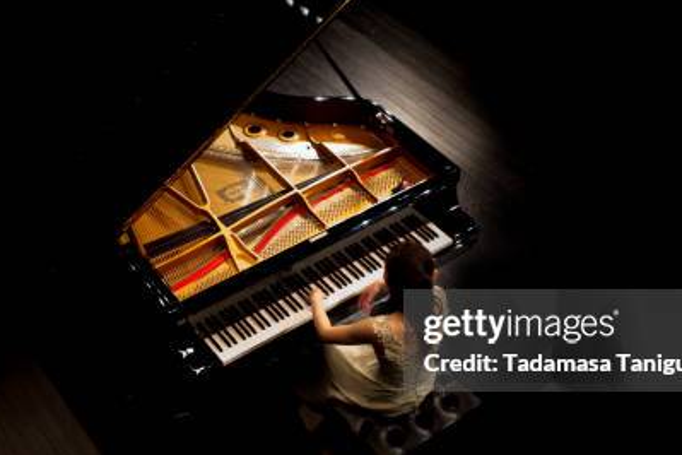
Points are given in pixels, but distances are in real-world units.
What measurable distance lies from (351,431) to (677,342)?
6.84ft

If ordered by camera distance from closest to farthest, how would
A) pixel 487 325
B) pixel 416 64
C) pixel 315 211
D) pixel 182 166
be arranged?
pixel 182 166
pixel 315 211
pixel 487 325
pixel 416 64

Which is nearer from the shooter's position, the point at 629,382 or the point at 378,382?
the point at 378,382

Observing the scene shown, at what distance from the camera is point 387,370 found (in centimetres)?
270

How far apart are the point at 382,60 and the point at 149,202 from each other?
3260mm

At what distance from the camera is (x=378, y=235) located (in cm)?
327

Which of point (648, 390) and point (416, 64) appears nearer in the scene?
point (648, 390)

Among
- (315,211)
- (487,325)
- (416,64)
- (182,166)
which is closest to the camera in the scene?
(182,166)

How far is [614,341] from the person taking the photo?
3.87 m

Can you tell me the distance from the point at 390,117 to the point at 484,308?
4.17 ft

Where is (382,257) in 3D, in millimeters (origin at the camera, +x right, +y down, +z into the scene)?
(189, 138, 3241)

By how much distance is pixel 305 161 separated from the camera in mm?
3406

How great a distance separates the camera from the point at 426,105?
518 centimetres

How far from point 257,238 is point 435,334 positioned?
91 centimetres

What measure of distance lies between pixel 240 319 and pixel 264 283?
0.60 feet

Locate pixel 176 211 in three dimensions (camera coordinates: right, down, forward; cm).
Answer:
(-73, -7, 307)

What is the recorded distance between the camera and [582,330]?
391 cm

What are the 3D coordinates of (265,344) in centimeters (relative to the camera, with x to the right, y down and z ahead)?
(-32, 49, 291)

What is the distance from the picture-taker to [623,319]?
4.01m

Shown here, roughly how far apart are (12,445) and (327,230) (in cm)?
178

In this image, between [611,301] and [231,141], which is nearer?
[231,141]

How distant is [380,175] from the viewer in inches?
135

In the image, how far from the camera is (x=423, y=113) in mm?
5114
